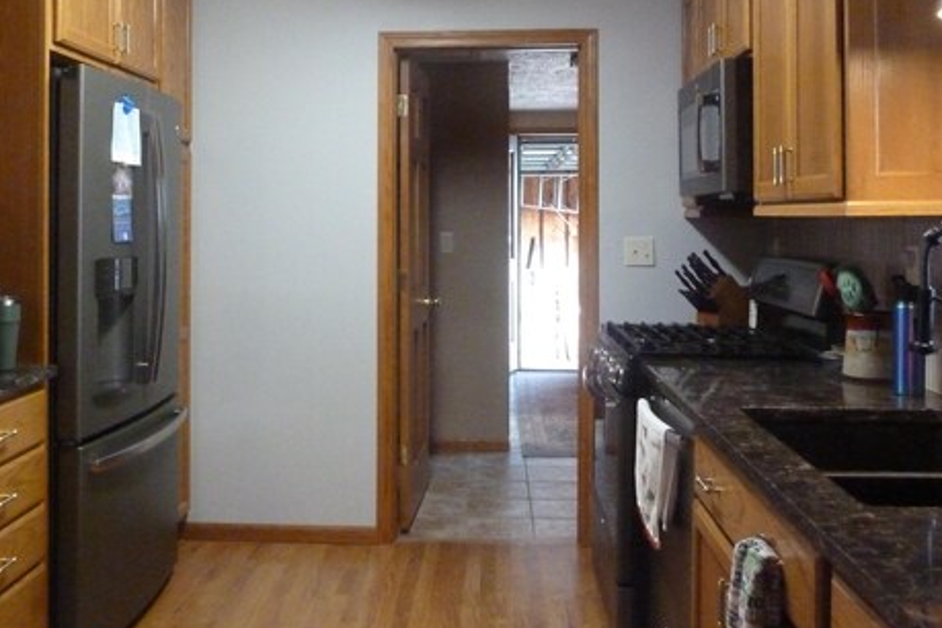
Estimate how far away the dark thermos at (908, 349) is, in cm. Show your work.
Opposite edges: (907, 300), (907, 397)
Real span parallel to the image plane ≈ 22.3 cm
Apparent span = 397 - 300 = 97 px
Focal length ≈ 860 px
Depth = focal length * real span / apparent span = 860 * 22.3 / 97 = 197.7 cm
